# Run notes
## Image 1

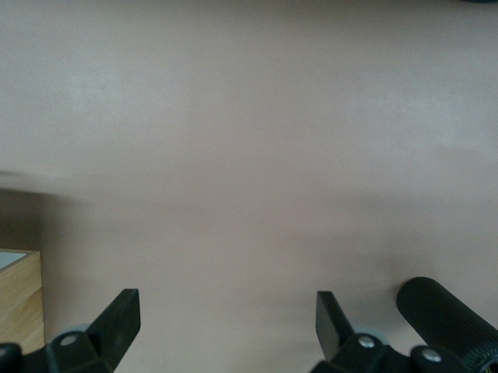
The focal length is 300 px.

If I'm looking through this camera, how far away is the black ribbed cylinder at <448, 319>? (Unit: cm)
47.4 centimetres

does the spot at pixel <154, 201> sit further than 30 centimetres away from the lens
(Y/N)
Y

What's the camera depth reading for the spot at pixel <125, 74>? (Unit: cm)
52.0 centimetres

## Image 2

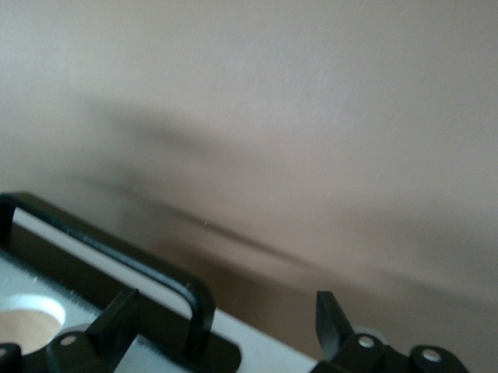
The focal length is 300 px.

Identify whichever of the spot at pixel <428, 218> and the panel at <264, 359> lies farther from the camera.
the spot at pixel <428, 218>

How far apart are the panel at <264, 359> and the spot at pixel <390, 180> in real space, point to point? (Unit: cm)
16.8 centimetres

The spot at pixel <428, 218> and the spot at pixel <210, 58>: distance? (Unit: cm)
24.1 centimetres

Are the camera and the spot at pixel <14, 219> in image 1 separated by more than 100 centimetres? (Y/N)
N

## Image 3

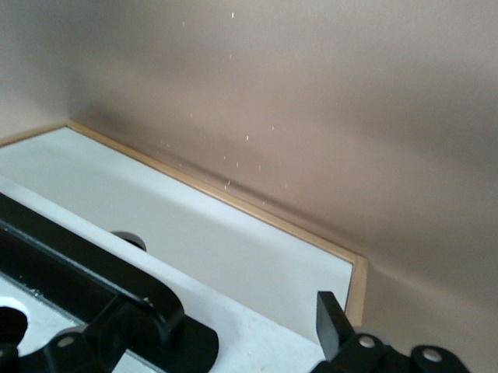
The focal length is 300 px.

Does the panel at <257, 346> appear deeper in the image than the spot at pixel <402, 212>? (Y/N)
N

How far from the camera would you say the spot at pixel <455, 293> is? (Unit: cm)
24.6 centimetres

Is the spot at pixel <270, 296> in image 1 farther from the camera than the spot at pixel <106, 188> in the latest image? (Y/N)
Y

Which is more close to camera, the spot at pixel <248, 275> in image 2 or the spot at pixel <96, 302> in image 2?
the spot at pixel <96, 302> in image 2

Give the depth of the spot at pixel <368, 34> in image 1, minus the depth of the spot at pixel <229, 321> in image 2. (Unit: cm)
33.6 centimetres

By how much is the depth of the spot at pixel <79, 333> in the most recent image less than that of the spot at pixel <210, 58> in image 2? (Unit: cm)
18.2 centimetres

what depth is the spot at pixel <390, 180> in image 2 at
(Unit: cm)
24.6 centimetres

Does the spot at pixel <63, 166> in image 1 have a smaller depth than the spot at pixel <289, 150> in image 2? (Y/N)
N

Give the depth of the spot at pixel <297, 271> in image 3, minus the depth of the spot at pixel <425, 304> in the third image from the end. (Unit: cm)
-29.3 centimetres

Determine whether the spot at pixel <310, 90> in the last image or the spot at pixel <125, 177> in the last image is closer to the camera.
the spot at pixel <310, 90> in the last image

